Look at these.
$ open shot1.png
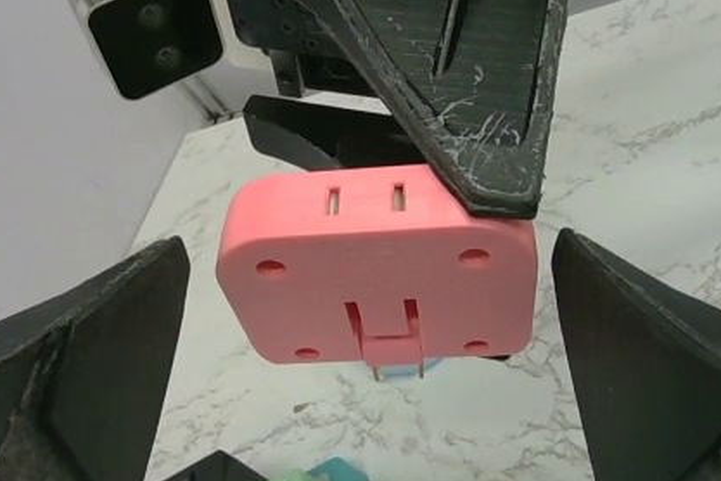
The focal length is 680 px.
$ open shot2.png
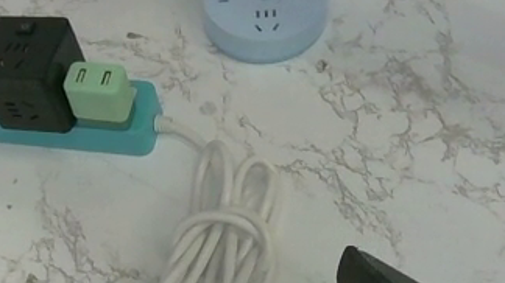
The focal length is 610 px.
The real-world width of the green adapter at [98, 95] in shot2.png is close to forty-eight millimetres.
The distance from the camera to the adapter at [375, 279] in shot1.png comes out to one hundred thirty-five millimetres.
